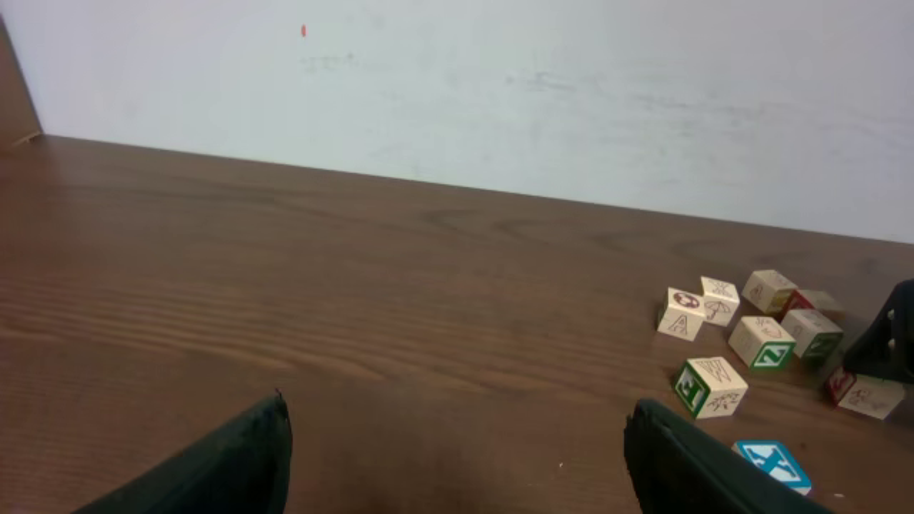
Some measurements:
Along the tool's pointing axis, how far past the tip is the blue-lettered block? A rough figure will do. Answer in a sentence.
That'd be 12 cm.
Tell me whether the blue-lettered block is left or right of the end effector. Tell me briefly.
Right, that's it.
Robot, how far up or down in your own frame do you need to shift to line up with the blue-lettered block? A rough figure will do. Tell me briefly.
15 cm down relative to the gripper axis.
